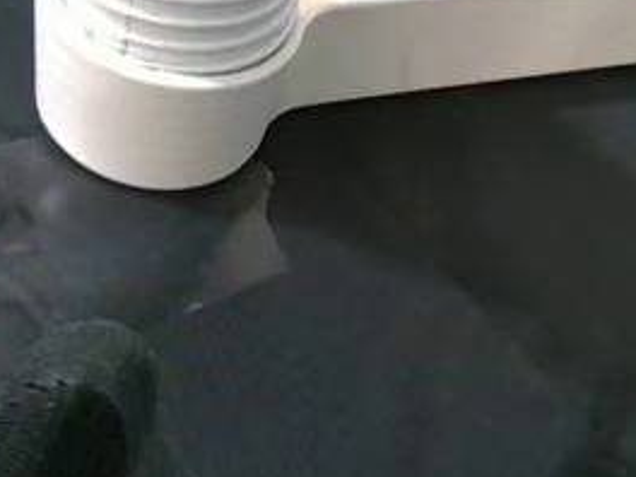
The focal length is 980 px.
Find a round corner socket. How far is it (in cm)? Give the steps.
Position in the image: (150, 128)
Opposite edges: (37, 43), (265, 128)
Size in pixels = √((265 - 37)² + (128 - 43)²) = 243 px
Actual size ≈ 4.7 cm
Depth = focal length × actual size / size in pixels = 980 × 4.7 / 243 = 19.0 cm
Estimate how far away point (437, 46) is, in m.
0.23
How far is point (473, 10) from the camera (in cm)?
22.1
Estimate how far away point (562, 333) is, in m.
0.21
